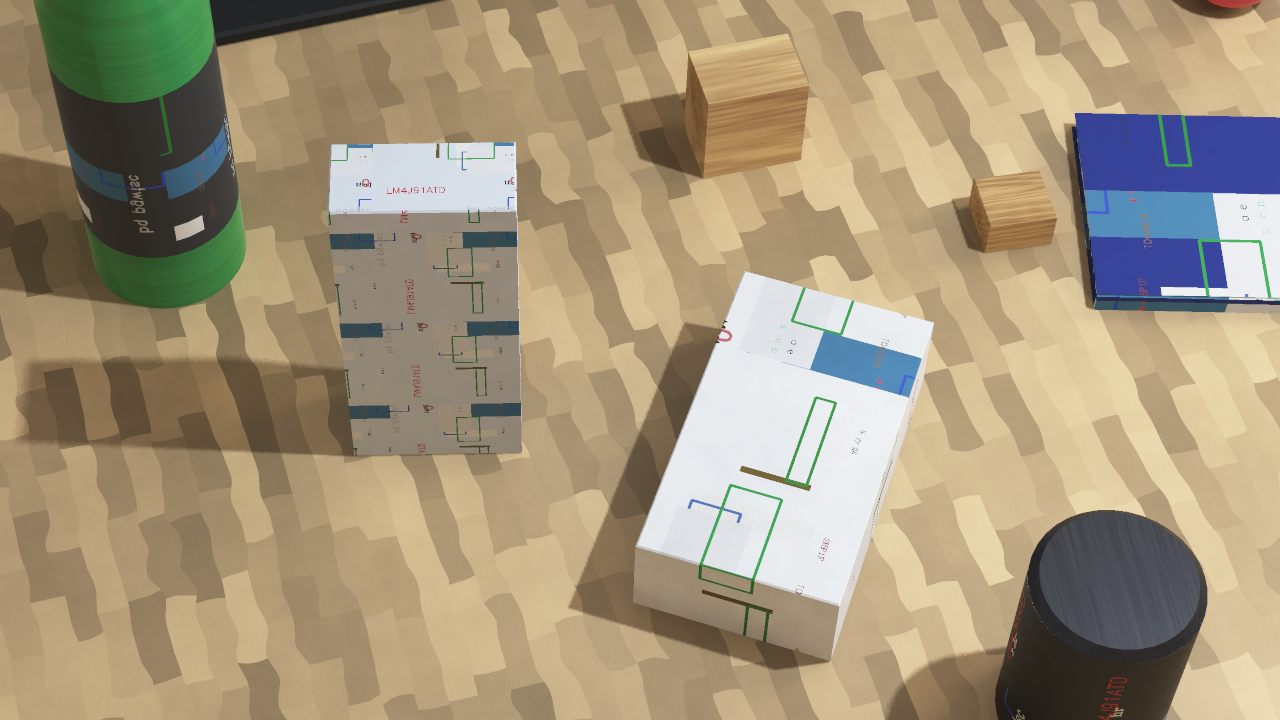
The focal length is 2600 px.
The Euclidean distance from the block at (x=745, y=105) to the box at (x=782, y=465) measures 0.2m.
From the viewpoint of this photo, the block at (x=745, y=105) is 1.3m away.
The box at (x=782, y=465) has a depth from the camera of 1.2m.
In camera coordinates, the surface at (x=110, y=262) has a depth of 1.3m.
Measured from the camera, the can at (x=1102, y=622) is 1.1m away.
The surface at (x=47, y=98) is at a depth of 1.4m.
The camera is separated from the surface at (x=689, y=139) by 1.4m.
